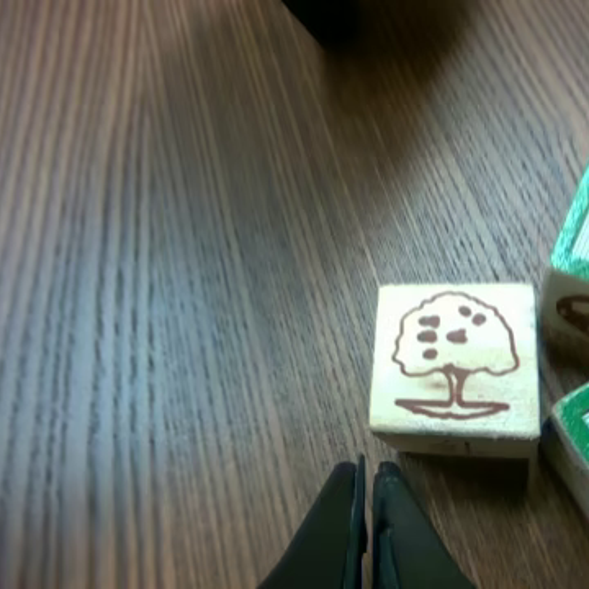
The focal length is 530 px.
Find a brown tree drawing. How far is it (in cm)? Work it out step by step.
Location: (455, 342)
Edge pixels: (456, 292), (456, 418)
Size in the image = 418 - 292 = 126 px
Physical size ≈ 2.4 cm
Depth = focal length · physical size / size in the image = 530 · 2.4 / 126 = 10.1 cm
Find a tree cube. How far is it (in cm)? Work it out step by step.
Location: (455, 391)
Edge pixels: (373, 371), (537, 371)
Size in the image = 537 - 373 = 164 px
Physical size ≈ 2.9 cm
Depth = focal length · physical size / size in the image = 530 · 2.9 / 164 = 9.4 cm
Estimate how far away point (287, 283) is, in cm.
14.6
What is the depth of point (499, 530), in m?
0.111
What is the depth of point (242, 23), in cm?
19.3
